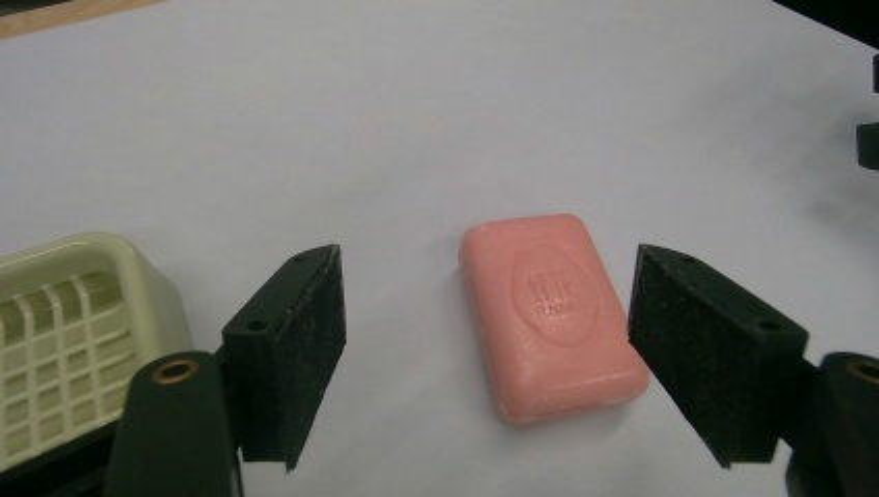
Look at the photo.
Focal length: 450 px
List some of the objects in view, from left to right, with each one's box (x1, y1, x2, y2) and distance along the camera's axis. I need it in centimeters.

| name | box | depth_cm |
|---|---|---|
| pale green plastic basket | [0, 234, 191, 472] | 16.1 |
| pink soap bar | [460, 215, 649, 425] | 15.6 |

